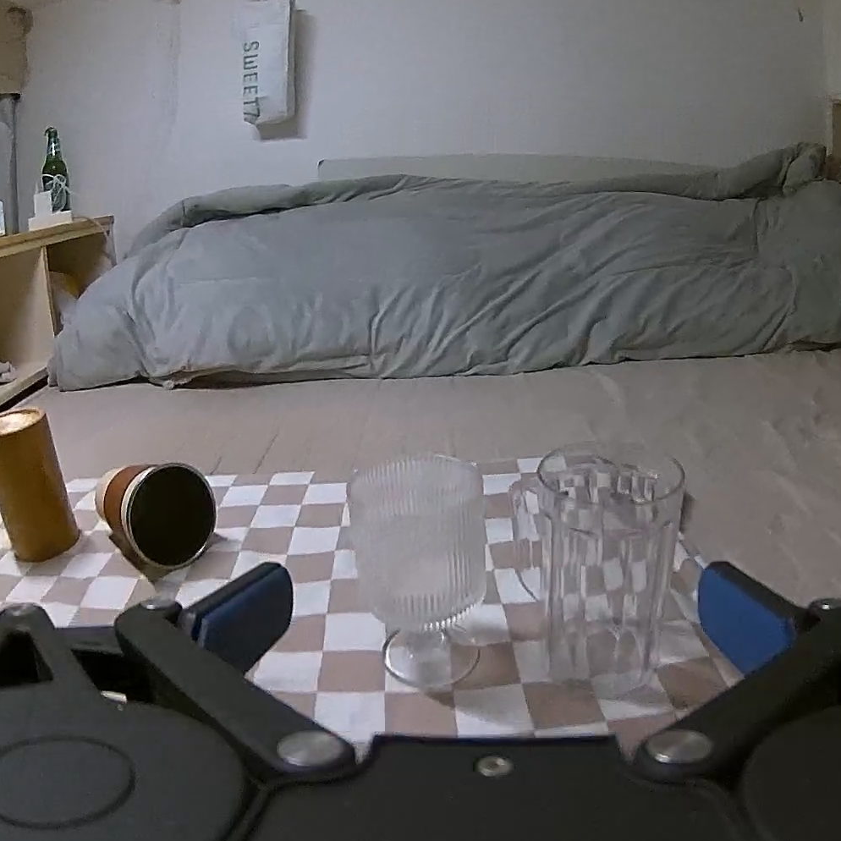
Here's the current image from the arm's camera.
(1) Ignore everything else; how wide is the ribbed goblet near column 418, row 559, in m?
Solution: 0.068
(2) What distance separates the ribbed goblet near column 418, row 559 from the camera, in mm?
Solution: 311
